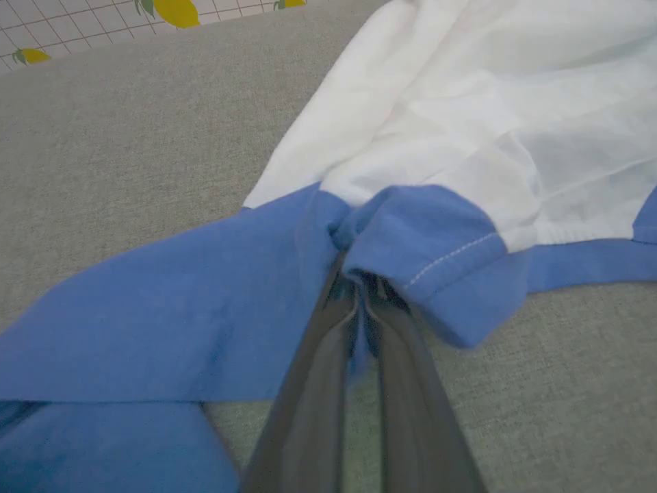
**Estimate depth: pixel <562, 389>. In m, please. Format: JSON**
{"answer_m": 0.121}

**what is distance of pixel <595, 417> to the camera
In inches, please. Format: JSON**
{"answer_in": 4.6}

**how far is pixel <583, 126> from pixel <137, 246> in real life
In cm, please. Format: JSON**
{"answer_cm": 22.9}

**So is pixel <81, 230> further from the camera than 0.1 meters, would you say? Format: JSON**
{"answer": true}

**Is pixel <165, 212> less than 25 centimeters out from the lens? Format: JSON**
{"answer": true}

